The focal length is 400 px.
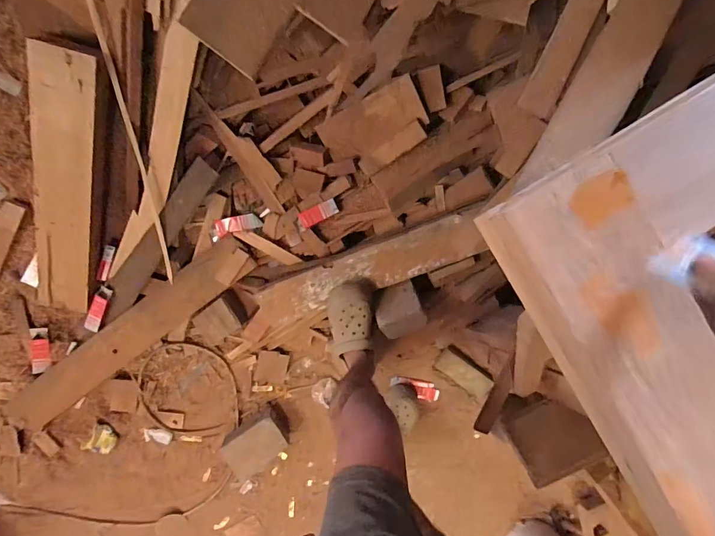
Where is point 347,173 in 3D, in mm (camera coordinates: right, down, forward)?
(-26, -241, 1025)

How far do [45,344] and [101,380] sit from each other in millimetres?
172

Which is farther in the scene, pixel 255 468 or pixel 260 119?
pixel 255 468

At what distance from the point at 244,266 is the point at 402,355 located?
20.71 inches

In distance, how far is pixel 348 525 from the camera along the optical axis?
18.24 inches

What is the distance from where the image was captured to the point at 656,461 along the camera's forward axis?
0.32 metres

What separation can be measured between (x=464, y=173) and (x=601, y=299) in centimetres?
75.3

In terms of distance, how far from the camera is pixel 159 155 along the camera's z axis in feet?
3.09

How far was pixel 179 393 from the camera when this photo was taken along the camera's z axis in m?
1.18

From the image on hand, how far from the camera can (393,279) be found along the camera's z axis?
1.01 m

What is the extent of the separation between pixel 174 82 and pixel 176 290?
54.2cm

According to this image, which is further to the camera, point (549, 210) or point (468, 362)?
point (468, 362)

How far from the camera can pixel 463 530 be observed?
1232mm

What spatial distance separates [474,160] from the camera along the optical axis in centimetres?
101.8

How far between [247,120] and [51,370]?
0.89 m

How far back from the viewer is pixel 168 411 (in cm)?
117.8

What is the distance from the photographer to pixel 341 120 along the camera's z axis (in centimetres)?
98.3

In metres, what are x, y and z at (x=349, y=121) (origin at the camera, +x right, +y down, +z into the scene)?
(-0.020, -0.360, 0.982)

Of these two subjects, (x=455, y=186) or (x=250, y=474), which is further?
(x=250, y=474)

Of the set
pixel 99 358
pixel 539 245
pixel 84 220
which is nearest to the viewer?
pixel 539 245

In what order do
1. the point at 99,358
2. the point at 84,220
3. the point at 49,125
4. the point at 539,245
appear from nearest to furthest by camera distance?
the point at 539,245
the point at 49,125
the point at 84,220
the point at 99,358

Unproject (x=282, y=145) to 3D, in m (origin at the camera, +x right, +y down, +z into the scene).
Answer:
(-0.190, -0.314, 1.025)

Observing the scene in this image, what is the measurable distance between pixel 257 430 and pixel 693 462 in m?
1.08
